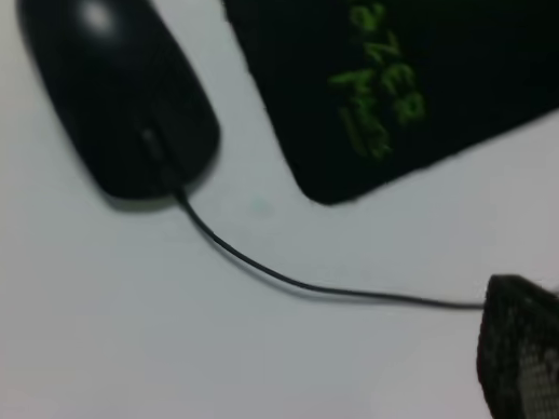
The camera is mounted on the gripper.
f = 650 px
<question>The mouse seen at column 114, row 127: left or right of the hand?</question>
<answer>left</answer>
